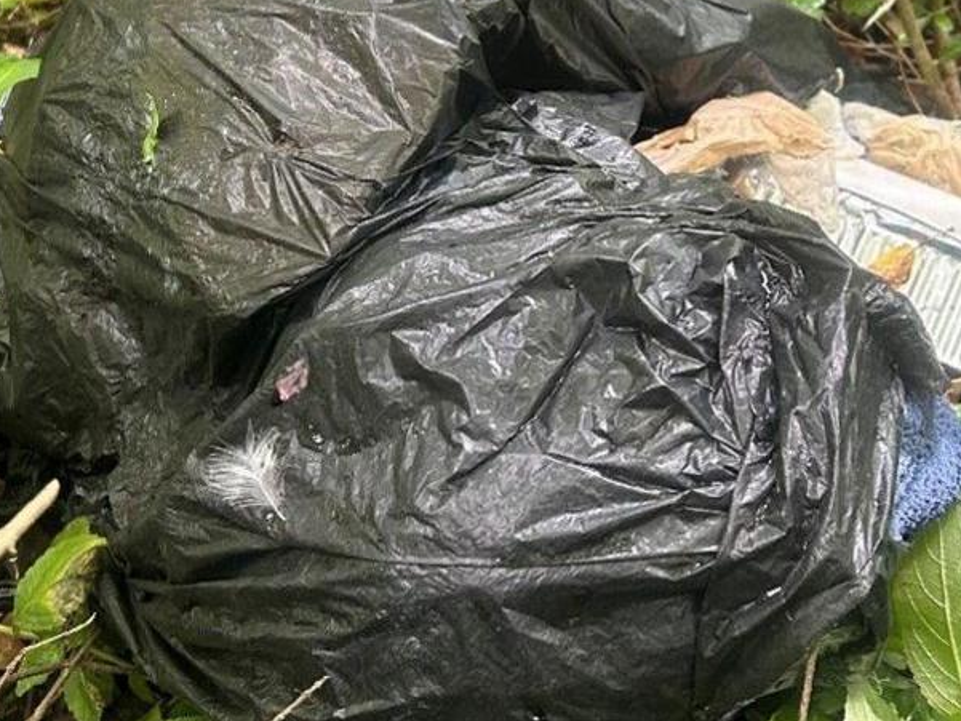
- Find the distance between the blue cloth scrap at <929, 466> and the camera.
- 824 millimeters
